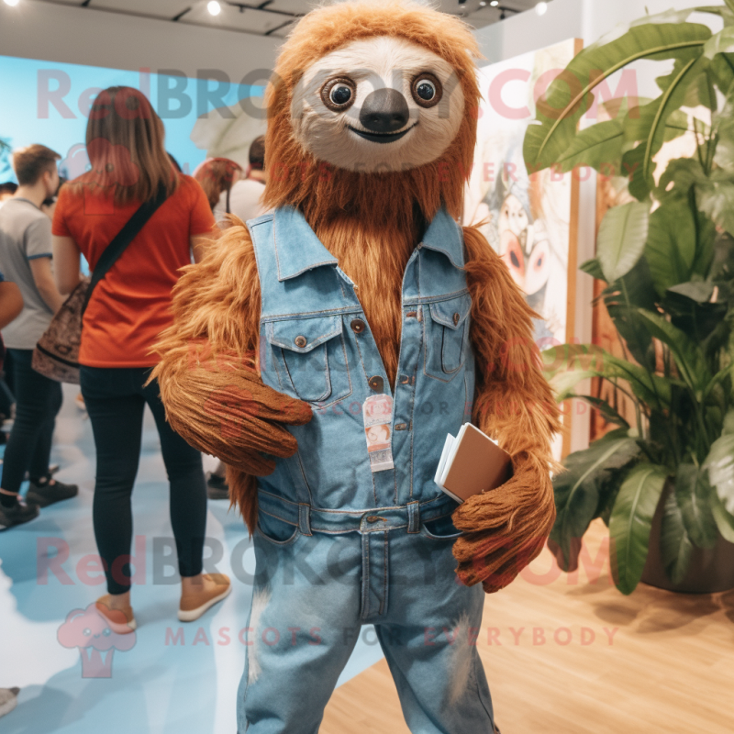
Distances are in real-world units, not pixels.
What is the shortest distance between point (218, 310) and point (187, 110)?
2.36 meters

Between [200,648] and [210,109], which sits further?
[210,109]

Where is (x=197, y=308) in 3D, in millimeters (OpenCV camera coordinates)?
(-250, -86, 1054)

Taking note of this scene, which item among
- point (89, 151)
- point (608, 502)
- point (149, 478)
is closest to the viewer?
point (89, 151)

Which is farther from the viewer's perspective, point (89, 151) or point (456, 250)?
point (89, 151)

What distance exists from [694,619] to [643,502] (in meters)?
0.44

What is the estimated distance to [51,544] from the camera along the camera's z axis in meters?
2.53

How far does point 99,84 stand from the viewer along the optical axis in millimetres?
2516

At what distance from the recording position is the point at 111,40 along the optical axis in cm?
245

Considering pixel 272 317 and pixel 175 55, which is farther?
pixel 175 55

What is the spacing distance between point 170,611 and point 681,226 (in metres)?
1.86

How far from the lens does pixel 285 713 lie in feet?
3.32

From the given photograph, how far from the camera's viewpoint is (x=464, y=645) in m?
1.07

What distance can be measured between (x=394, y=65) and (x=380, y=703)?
55.8 inches

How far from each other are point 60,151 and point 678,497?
2.50m

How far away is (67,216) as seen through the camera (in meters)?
1.80

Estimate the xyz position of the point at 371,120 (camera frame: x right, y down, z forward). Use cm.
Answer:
(1, -32, 93)

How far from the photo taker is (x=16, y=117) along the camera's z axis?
2568 mm

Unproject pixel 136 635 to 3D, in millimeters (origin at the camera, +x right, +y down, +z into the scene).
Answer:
(-632, 735, 1953)

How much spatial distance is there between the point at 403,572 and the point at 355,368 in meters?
0.30

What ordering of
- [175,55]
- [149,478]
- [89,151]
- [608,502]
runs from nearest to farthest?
[89,151] → [608,502] → [175,55] → [149,478]

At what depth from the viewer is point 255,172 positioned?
9.15 ft

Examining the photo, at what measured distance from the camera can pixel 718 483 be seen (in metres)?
1.79
